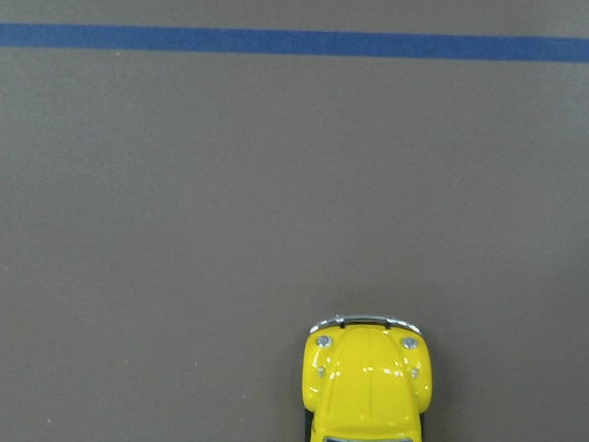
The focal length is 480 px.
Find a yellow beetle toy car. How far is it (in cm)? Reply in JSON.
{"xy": [367, 363], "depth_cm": 17.3}
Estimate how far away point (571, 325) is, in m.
0.200
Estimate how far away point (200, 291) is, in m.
0.199
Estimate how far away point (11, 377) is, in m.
0.197
